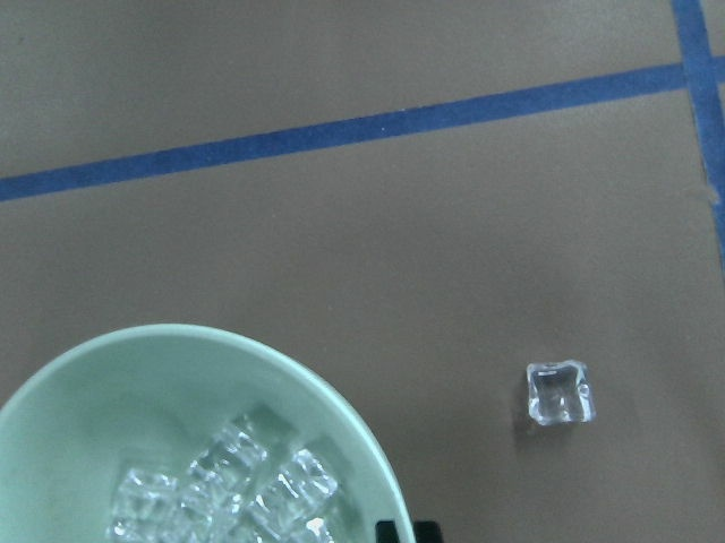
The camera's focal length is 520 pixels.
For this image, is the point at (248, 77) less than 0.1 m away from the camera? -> no
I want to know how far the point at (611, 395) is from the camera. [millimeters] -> approximately 183 mm
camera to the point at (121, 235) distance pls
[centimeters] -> approximately 21.5 cm
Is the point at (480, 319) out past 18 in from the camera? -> no
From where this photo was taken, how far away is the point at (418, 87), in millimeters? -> approximately 202 mm
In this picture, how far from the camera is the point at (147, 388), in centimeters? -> approximately 18.3 cm
